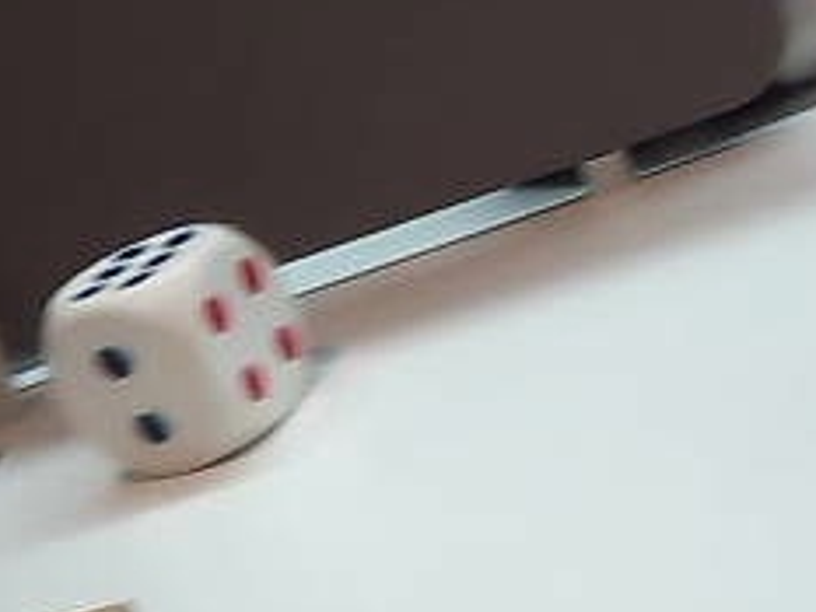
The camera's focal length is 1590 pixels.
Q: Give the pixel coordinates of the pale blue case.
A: There isn't a pale blue case in this view.
